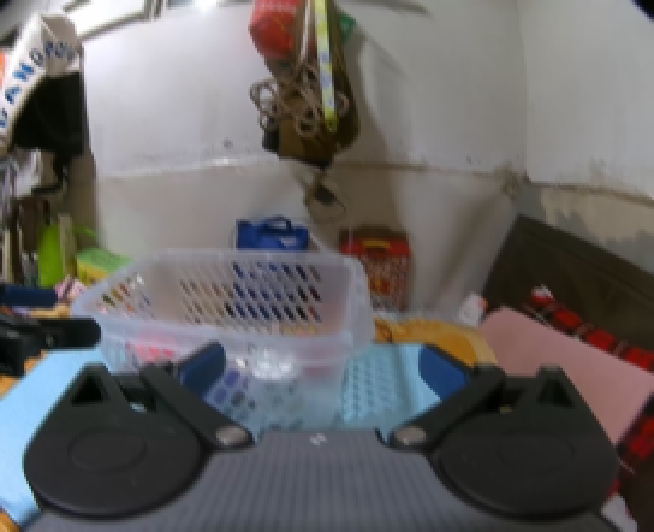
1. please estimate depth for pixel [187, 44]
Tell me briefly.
Somewhere near 829 millimeters.
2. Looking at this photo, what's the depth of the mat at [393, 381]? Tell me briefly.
Close to 331 millimeters.
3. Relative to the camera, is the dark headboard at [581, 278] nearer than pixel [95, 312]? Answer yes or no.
no
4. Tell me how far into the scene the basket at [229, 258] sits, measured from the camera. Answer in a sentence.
It's 368 millimeters away.
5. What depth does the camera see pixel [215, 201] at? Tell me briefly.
Roughly 1052 millimeters from the viewpoint.
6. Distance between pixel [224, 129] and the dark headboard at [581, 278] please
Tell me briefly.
Estimated: 1296 millimeters.
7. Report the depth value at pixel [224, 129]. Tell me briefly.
Roughly 969 millimeters from the viewpoint.
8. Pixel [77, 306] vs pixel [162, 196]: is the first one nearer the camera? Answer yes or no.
yes
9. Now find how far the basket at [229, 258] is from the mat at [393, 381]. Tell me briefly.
Just about 248 millimeters.
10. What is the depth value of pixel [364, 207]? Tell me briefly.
1090 millimeters from the camera.
